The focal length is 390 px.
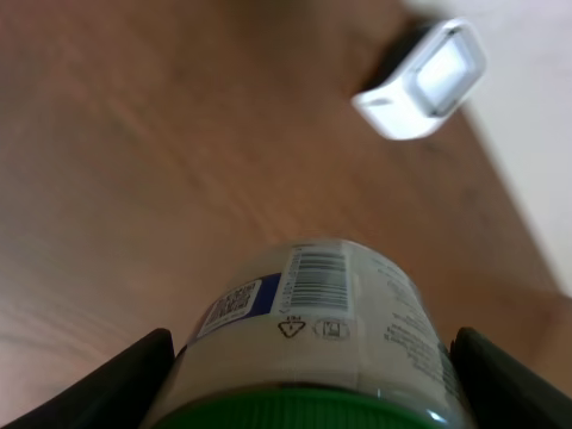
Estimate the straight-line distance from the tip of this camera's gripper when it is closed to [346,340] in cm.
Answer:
3.1

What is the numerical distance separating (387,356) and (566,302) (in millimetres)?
1038

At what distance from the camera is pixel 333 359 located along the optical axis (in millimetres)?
64

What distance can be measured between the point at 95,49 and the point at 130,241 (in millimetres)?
161

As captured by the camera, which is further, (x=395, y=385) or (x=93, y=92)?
(x=93, y=92)

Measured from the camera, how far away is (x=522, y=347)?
0.79 metres

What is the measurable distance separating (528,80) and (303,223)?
335 mm

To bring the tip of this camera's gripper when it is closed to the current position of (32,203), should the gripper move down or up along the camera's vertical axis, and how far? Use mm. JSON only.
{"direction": "up", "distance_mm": 43}

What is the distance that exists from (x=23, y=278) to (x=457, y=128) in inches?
21.51

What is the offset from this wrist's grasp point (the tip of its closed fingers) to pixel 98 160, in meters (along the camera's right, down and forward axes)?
(-0.159, -0.079, 0.234)

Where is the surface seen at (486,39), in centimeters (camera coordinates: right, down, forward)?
(24.3, -21.1, 45.3)

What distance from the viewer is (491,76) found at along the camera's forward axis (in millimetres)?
495

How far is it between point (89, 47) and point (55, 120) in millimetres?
64

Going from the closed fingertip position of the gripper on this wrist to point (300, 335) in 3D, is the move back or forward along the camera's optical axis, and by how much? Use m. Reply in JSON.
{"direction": "back", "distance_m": 0.027}

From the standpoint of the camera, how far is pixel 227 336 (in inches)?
2.91

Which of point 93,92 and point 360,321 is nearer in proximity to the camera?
point 360,321

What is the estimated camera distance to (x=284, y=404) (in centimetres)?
5.8

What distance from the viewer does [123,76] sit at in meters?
0.33

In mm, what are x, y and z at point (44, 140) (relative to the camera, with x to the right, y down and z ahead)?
(-187, -58, 308)

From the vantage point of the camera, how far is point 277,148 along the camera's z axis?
0.41 meters

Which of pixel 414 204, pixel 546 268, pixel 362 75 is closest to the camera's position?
pixel 362 75

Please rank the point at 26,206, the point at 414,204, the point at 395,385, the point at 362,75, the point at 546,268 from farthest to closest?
the point at 546,268 → the point at 414,204 → the point at 362,75 → the point at 26,206 → the point at 395,385

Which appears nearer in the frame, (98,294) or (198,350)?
(198,350)

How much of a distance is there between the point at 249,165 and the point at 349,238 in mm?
167

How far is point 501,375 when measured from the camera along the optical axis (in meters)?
0.07

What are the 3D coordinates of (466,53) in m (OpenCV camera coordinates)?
(0.197, -0.176, 0.410)

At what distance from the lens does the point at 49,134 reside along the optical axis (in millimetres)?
309
